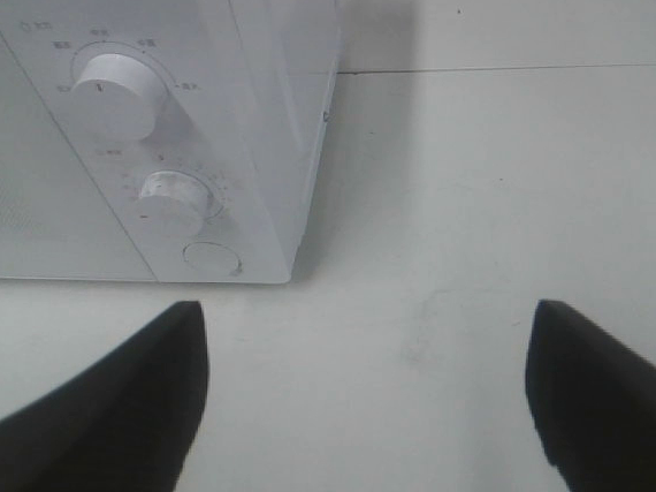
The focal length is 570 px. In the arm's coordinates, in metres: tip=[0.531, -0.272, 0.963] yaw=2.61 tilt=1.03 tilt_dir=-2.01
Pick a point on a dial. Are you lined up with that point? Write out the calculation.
Dial: at (175, 203)
Spot straight below the gripper: below the picture
Offset right in the picture ≈ -0.112 m
Offset up in the picture ≈ 0.134 m
Picture right, in the arm's axes = (cos(yaw), sin(yaw)) = (cos(2.61), sin(2.61)) = (-0.862, 0.507)
Picture up, in the arm's axes = (-sin(yaw), cos(yaw)) = (-0.507, -0.862)
Move = offset right · picture right + offset up · picture up = -0.112 · (-0.862, 0.507) + 0.134 · (-0.507, -0.862) = (0.029, -0.172) m
Target = tip + move = (0.531, -0.272) + (0.029, -0.172) = (0.560, -0.444) m
Distance to move = √(0.029² + (-0.172)²) = 0.174 m
Lined up (within 0.02 m)? 0.174 ≥ 0.02, so no
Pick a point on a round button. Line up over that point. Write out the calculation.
Round button: at (119, 95)
Spot straight below the gripper: below the picture
Offset right in the picture ≈ -0.110 m
Offset up in the picture ≈ 0.138 m
Picture right, in the arm's axes = (cos(yaw), sin(yaw)) = (cos(2.61), sin(2.61)) = (-0.862, 0.507)
Picture up, in the arm's axes = (-sin(yaw), cos(yaw)) = (-0.507, -0.862)
Move = offset right · picture right + offset up · picture up = -0.110 · (-0.862, 0.507) + 0.138 · (-0.507, -0.862) = (0.025, -0.175) m
Target = tip + move = (0.531, -0.272) + (0.025, -0.175) = (0.556, -0.447) m
Distance to move = √(0.025² + (-0.175)²) = 0.177 m
Lined up before moving (within 0.02 m)? 0.177 ≥ 0.02, so no
